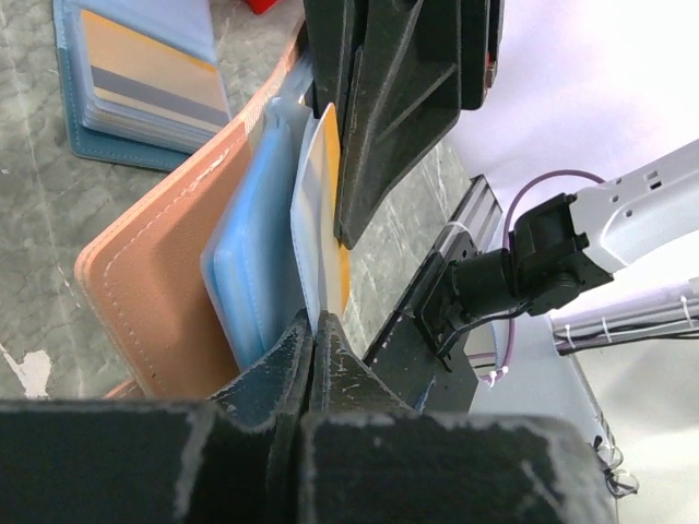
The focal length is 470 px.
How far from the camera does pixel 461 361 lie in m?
0.47

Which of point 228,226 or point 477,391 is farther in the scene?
point 477,391

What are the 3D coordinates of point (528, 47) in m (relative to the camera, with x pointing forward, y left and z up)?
(0.630, -0.237, 0.286)

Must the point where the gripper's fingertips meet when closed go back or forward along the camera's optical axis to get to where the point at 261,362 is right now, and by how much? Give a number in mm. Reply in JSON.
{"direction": "back", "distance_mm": 51}

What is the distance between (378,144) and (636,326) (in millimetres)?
697

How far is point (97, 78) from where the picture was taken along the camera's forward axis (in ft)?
0.74

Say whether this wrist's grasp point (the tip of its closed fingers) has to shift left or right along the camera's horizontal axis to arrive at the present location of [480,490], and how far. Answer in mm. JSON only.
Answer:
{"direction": "right", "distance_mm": 18}

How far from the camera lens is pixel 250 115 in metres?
0.13

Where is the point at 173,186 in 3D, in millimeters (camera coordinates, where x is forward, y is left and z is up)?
(103, 39, 17)

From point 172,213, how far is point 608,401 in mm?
1116

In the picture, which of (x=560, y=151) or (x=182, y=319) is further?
(x=560, y=151)

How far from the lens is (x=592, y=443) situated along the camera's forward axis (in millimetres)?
770

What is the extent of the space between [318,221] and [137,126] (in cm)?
15.2

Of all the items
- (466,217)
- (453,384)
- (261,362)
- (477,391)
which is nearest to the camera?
(261,362)

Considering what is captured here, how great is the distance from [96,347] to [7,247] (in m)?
0.06

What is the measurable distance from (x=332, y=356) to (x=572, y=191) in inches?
27.12

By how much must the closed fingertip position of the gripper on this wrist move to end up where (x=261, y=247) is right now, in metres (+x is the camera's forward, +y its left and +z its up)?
(-0.036, 0.012, 0.022)

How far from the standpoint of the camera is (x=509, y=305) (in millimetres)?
459

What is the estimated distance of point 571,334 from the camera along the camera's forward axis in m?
0.76

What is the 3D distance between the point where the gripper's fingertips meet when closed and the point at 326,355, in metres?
0.05

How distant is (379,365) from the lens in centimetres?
36.6

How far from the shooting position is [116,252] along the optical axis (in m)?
0.09

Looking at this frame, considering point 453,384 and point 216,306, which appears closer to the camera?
point 216,306

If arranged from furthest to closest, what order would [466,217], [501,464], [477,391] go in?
[466,217]
[477,391]
[501,464]

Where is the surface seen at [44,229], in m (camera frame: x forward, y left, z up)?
(0.202, 0.133, 0.014)

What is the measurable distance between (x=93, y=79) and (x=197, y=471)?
245 mm

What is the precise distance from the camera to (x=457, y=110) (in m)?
0.19
